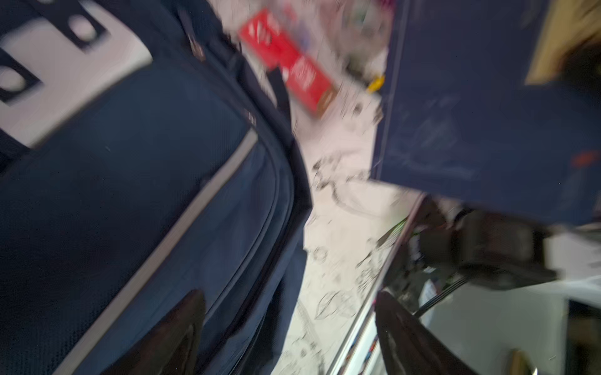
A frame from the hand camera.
Suppose you trimmed away the right half of the picture. Would most of the bag @ (155, 196) remain?
1: yes
2: no
-> 1
With pixel columns counted from the left edge, is the centre column minus the bag @ (155, 196)'s column negative or positive?
1: positive
2: negative
-> 1
